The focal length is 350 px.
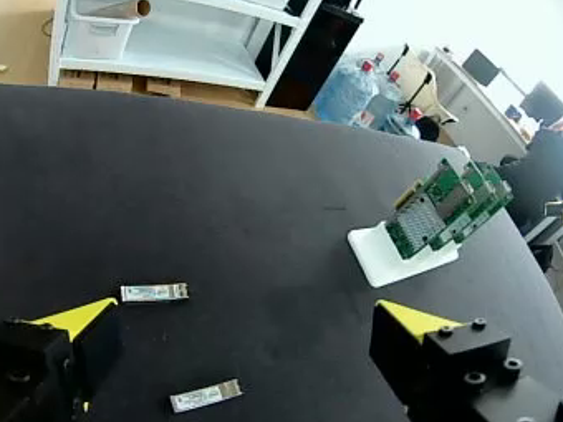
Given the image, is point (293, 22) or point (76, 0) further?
point (293, 22)

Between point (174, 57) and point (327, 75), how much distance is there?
3.085 ft

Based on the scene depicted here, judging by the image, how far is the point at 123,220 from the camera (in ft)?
0.968

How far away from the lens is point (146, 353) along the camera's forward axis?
0.237 metres

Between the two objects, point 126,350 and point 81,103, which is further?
point 81,103

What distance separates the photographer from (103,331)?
9.0 cm

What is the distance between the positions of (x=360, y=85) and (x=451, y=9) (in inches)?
56.27

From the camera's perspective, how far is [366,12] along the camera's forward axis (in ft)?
7.157

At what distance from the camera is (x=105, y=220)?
28.5cm

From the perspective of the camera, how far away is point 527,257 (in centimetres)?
71.0

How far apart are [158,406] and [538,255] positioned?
266.9cm

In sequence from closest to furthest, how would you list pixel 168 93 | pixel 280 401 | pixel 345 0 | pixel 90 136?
1. pixel 280 401
2. pixel 90 136
3. pixel 168 93
4. pixel 345 0

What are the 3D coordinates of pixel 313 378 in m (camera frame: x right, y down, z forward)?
(0.032, 0.154, 0.294)

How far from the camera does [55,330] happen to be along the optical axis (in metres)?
0.070

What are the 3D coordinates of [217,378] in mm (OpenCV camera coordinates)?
(-48, 136, 254)

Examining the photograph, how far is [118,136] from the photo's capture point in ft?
1.147

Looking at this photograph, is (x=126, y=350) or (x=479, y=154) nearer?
(x=126, y=350)

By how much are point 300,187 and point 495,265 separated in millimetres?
452

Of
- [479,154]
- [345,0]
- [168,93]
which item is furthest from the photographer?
[479,154]

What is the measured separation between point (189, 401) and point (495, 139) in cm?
348.0

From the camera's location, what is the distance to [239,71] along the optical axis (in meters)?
1.709

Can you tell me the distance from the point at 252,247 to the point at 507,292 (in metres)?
0.528

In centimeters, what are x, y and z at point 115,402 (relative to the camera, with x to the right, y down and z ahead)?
(-11.4, 14.2, 20.2)
